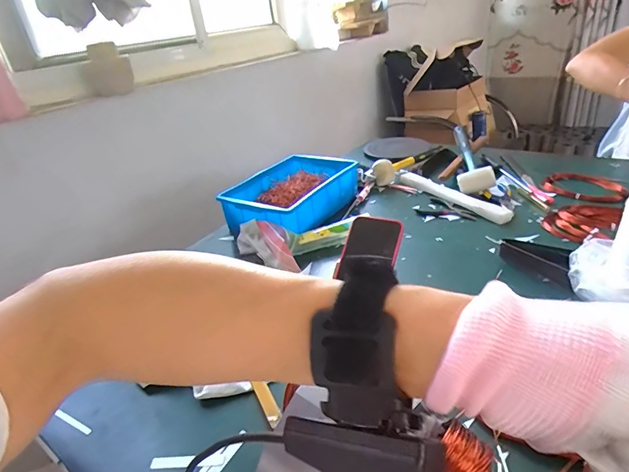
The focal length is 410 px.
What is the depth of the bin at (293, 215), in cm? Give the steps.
Edges: (229, 229), (357, 164)
Physical span ≈ 32.7 cm
Span in the image = sqrt((357 - 229)^2 + (229 - 164)^2) = 144 px
Distance from the camera = focal length * physical span / span in the image = 410 * 32.7 / 144 = 93.1 cm
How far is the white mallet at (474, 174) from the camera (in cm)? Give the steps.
Edges: (462, 127), (466, 194)
Physical span ≈ 16.1 cm
Span in the image = sqrt((466 - 462)^2 + (194 - 127)^2) = 67 px
Distance from the camera = focal length * physical span / span in the image = 410 * 16.1 / 67 = 98.5 cm
